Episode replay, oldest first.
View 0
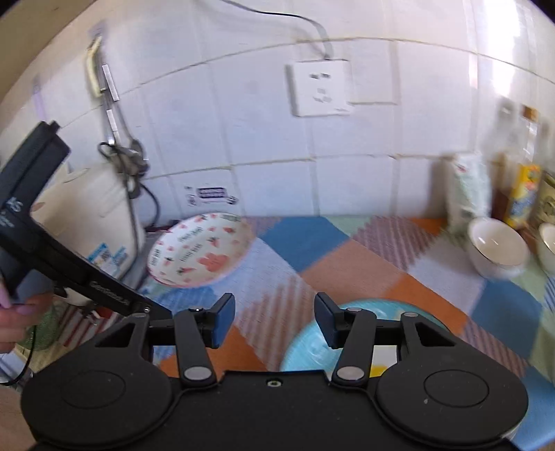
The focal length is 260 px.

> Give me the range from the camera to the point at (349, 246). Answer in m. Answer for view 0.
0.431 meters
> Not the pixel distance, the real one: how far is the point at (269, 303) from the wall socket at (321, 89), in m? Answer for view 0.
0.341 meters
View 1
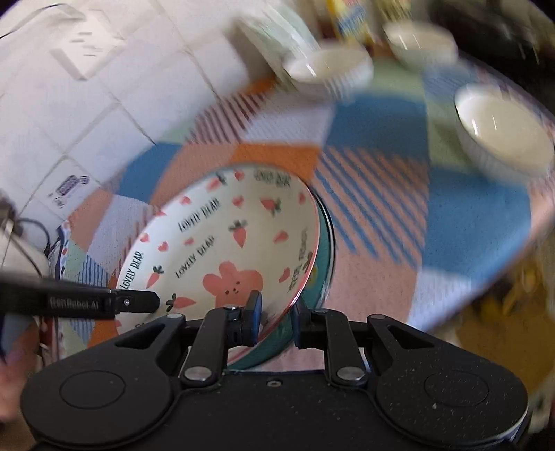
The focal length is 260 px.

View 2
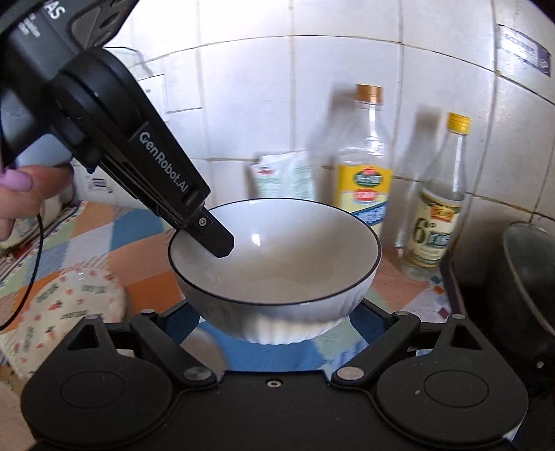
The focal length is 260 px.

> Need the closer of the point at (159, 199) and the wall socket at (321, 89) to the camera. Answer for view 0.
The wall socket at (321, 89)
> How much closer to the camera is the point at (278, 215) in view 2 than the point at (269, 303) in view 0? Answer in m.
0.186 meters
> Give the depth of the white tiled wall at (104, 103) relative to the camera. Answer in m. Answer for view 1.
0.344 meters
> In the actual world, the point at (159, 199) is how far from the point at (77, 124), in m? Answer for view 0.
0.313 meters
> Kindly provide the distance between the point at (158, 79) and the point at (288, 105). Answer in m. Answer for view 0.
0.256 meters
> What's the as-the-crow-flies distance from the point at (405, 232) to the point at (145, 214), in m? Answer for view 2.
0.537 meters
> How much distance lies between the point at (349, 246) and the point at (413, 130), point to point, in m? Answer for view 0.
0.234 meters
